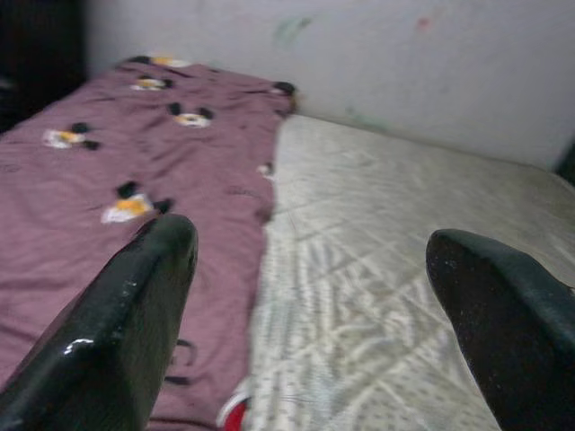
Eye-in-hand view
In terms of distance to the camera, between point x=286, y=219 and point x=292, y=110 the larger belongs to point x=292, y=110.
The distance from point x=562, y=287 to point x=192, y=73 is 126.2 cm.
The camera sees point x=178, y=87 at a depth of 109.8 cm.
The depth of point x=119, y=132 is 85.0 cm.
